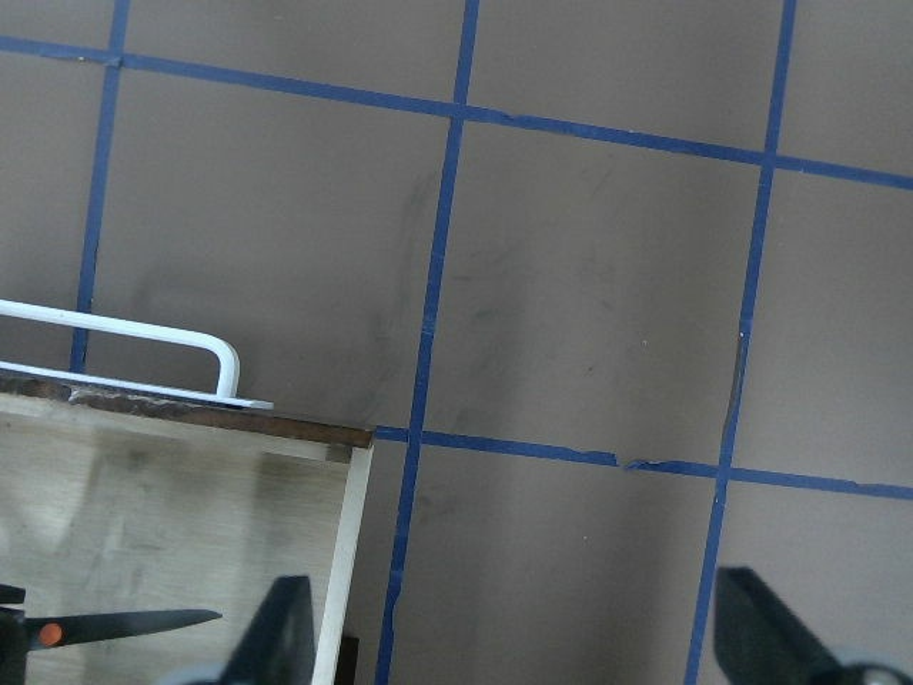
### From the camera, how far is the white bar handle near [20, 310]? Report lengths in mm.
334 millimetres

### Is it a move to the right to line the TCP up with the white bar handle near [20, 310]?
No

### How much up or down, in gripper terms, separates the jaws' aim from the white bar handle near [20, 310]? Report lengths in mm.
59 millimetres up

